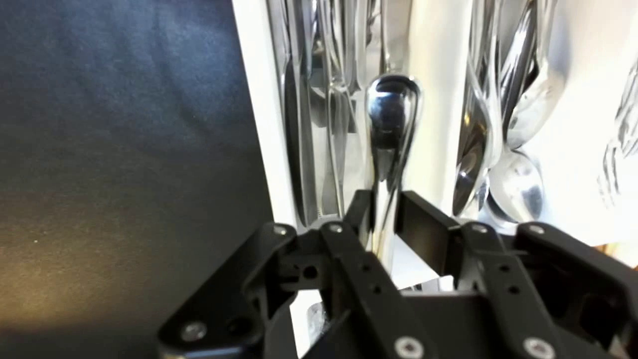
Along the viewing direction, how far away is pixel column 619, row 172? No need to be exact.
27 centimeters

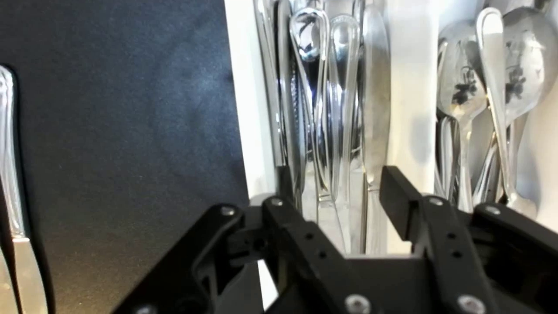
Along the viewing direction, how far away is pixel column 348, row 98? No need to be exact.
19 centimeters

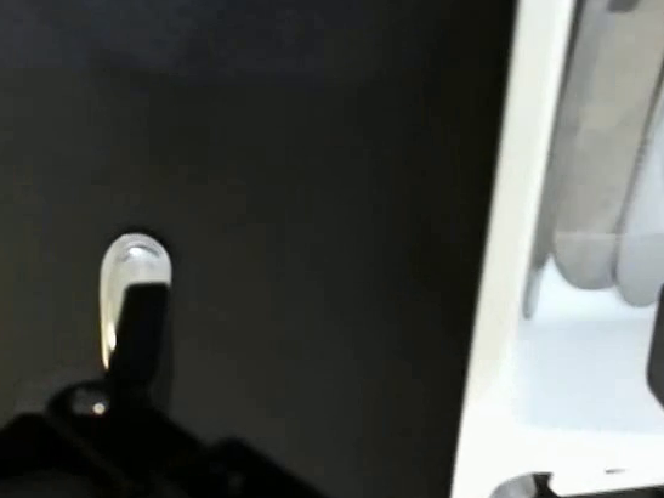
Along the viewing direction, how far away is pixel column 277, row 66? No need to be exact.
19 centimeters

